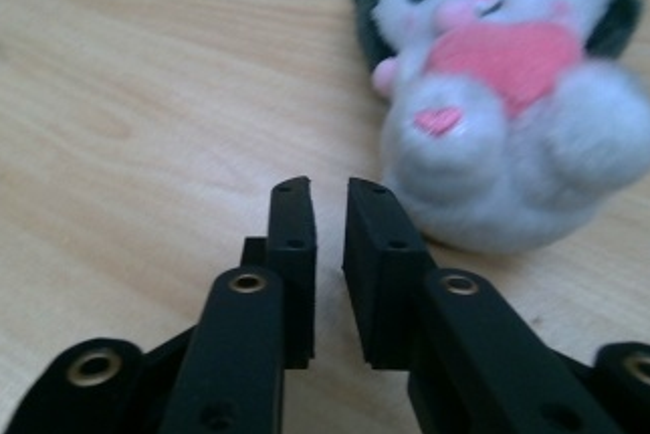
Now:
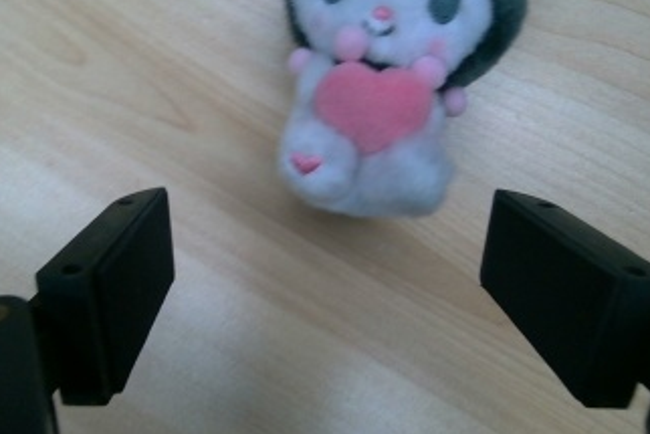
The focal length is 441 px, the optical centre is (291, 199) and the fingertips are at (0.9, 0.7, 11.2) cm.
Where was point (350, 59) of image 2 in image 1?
[462, 23]
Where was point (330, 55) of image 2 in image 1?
[432, 33]
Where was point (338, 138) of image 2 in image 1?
[477, 87]
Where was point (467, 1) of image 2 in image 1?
out of view
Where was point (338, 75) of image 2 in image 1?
[454, 32]
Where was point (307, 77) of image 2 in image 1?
[407, 67]
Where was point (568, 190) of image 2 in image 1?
out of view
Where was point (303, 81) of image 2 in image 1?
[403, 72]
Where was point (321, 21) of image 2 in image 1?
[412, 18]
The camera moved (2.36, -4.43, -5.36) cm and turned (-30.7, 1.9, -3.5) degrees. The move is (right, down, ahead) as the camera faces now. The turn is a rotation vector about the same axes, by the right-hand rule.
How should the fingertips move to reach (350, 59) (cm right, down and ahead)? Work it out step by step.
Match in image 1: (462, 23)
Lens distortion: small
With the camera's turn undone = (462, 23) rotated by (30.7, -1.9, 3.5) degrees = (551, -346)
Disparity in y = -346 − 59 = -405 px
Pixels from centre = -346 − 199 = -545 px
Depth = (focal length × move down − pixels from centre × move ahead) ÷ disparity = (441 × (-4.43) − (-545) × (-5.36)) ÷ (-405) = (-1953.63 − 2921.2) ÷ (-405) = -4874.83 ÷ (-405) = 12.0 cm
Right of the camera = (x − centre x) × depth ÷ focal length = (350 − 291) × 12.0 ÷ 441 = 1.6 cm
Down from the camera = (y − centre y) × depth ÷ focal length = (59 − 199) × 12.0 ÷ 441 = -3.8 cm
Offset = (right, down, depth) − fingertips = (1.6, -3.8, 12.0) − (0.9, 0.7, 11.2) = (0.7, -4.5, 0.8) cm
Would the fingertips close on that exact spot? no
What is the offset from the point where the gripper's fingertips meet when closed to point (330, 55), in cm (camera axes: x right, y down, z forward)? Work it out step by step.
Match in image 1: (432, 33)
Lens distortion: small
With the camera's turn undone = (432, 33) rotated by (30.7, -1.9, 3.5) degrees = (503, -329)
Disparity in y = -329 − 55 = -384 px
Pixels from centre = -329 − 199 = -528 px
Depth = (focal length × move down − pixels from centre × move ahead) ÷ disparity = (441 × (-4.43) − (-528) × (-5.36)) ÷ (-384) = (-1953.63 − 2830.08) ÷ (-384) = -4783.71 ÷ (-384) = 12.5 cm
Right of the camera = (x − centre x) × depth ÷ focal length = (330 − 291) × 12.5 ÷ 441 = 1.1 cm
Down from the camera = (y − centre y) × depth ÷ focal length = (55 − 199) × 12.5 ÷ 441 = -4.1 cm
Offset = (right, down, depth) − fingertips = (1.1, -4.1, 12.5) − (0.9, 0.7, 11.2) = (0.2, -4.8, 1.3) cm
Would the fingertips close on that exact spot? no
